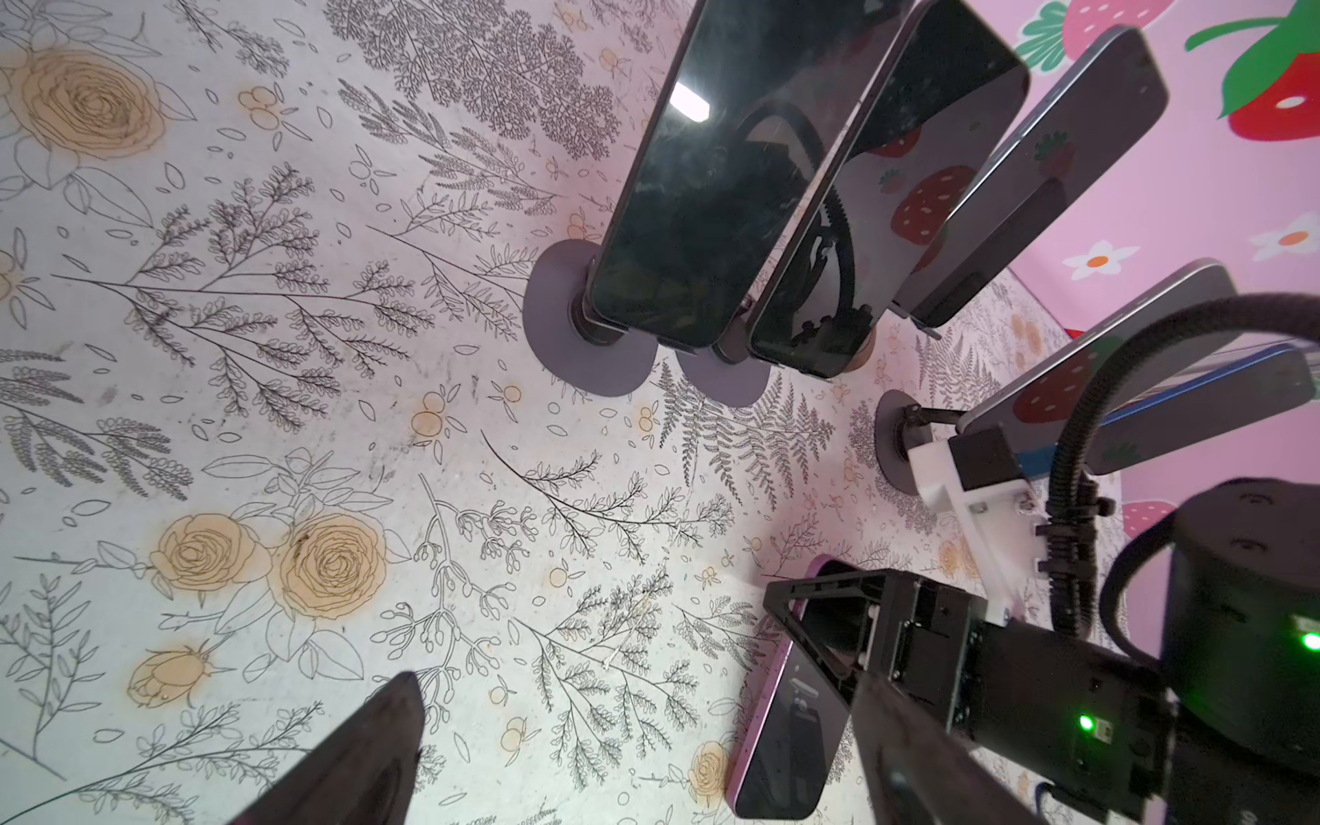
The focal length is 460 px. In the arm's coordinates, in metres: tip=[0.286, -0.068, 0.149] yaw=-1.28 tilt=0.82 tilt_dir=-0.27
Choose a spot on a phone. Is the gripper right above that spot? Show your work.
Phone: at (786, 729)
Where the gripper would land: (485, 608)
Offset right in the image ~ 0.177 m
Offset up in the image ~ -0.077 m
Image right, in the arm's axes = (cos(yaw), sin(yaw)) = (cos(-1.28), sin(-1.28)) = (0.287, -0.958)
Image up, in the arm's axes = (-sin(yaw), cos(yaw)) = (0.958, 0.287)
Move = offset right * image right + offset up * image up = 0.177 * (0.287, -0.958) + (-0.077) * (0.958, 0.287) = (-0.023, -0.192) m
Goal = tip + move = (0.286, -0.068) + (-0.023, -0.192) = (0.263, -0.260) m
Length of the move = sqrt((-0.023)**2 + (-0.192)**2) = 0.193 m
Lined up (within 0.02 m)? 0.193 >= 0.02, so no
